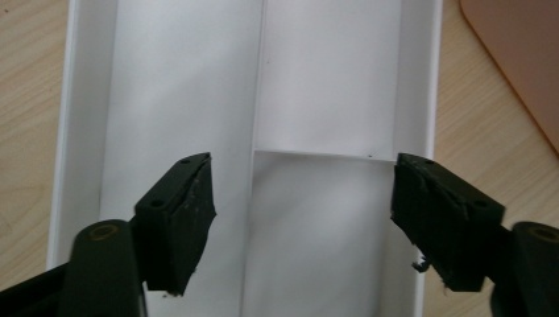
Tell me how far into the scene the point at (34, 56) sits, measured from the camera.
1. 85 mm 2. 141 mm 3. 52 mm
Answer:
2.
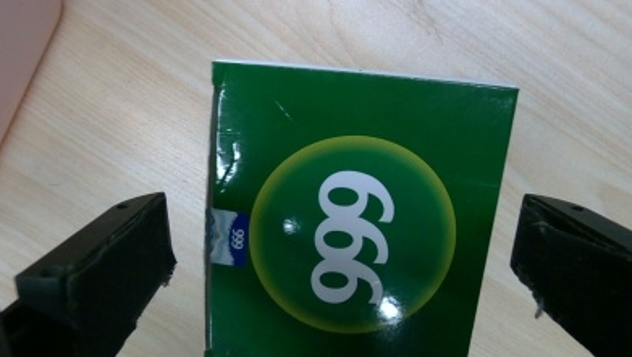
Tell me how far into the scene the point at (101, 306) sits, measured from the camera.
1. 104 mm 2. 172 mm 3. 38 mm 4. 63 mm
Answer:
4.
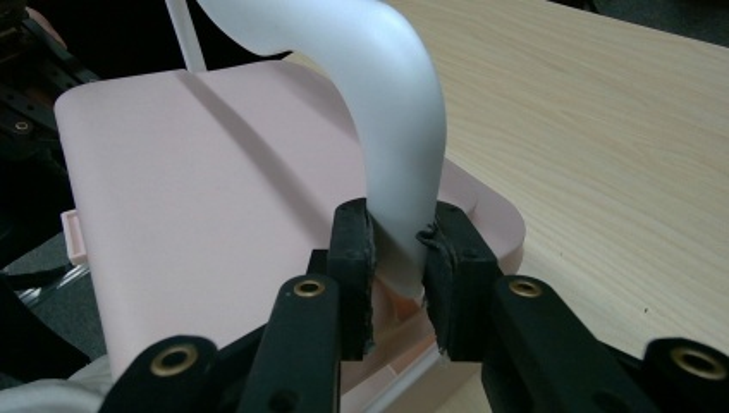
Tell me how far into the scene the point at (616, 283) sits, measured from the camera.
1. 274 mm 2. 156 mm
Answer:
1.
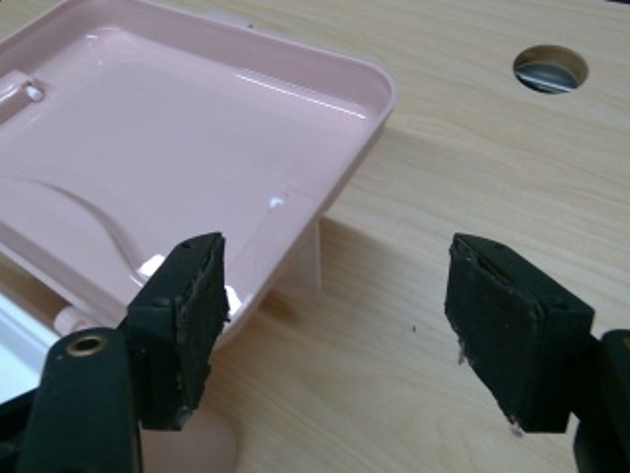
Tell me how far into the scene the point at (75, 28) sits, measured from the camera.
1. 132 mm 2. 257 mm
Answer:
2.
